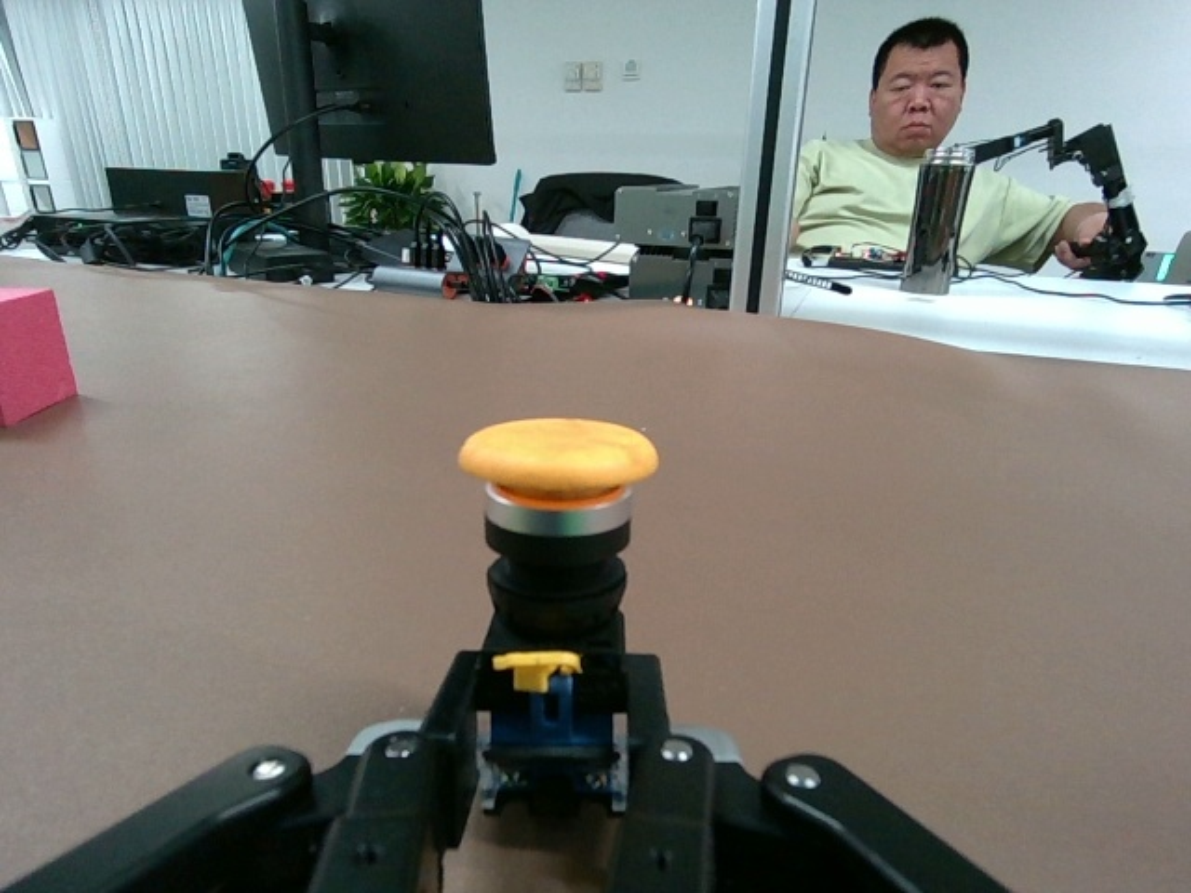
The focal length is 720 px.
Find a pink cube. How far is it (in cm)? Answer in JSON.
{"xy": [34, 361], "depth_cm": 36.9}
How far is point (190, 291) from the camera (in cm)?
73.7
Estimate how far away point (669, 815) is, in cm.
9.9
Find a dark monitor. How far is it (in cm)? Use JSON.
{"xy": [406, 60], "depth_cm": 89.8}
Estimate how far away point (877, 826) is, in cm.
9.9
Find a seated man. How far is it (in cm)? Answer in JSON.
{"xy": [853, 194], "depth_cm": 141.7}
